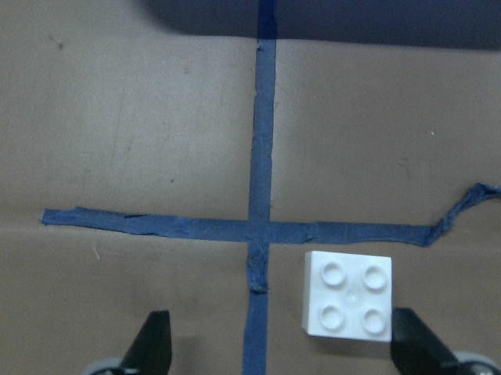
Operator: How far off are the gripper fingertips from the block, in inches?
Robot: about 1.3 in
